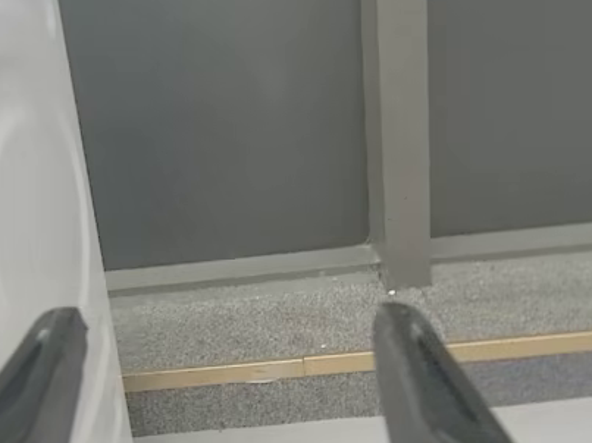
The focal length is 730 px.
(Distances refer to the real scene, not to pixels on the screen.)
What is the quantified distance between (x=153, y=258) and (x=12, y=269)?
2.663 ft

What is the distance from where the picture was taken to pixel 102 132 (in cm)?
127.9

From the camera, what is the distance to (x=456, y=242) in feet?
4.67

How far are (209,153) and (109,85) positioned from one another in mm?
215

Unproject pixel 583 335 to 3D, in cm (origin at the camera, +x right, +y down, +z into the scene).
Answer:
(44.3, 17.7, 115.5)

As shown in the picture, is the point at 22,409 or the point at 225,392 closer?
the point at 22,409

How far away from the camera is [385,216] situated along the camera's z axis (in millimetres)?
1284

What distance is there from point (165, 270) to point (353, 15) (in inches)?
22.77

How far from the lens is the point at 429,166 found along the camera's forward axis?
1270 millimetres

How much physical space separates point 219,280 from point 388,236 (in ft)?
1.06

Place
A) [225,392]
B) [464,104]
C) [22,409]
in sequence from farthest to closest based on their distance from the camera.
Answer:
[464,104]
[225,392]
[22,409]

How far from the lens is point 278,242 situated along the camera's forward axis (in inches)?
54.13

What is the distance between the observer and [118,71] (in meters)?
1.25

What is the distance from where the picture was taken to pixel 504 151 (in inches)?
54.43

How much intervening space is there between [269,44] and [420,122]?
294mm

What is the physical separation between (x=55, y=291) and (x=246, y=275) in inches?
28.13

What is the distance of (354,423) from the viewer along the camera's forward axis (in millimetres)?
1138

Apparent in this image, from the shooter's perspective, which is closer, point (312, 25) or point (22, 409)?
point (22, 409)

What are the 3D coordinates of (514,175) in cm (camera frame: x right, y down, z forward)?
(40.9, -8.6, 140.0)

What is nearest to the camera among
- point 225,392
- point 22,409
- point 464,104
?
point 22,409

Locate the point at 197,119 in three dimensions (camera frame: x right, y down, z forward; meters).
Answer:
(-0.179, -0.183, 1.290)

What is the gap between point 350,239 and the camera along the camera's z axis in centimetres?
138.6
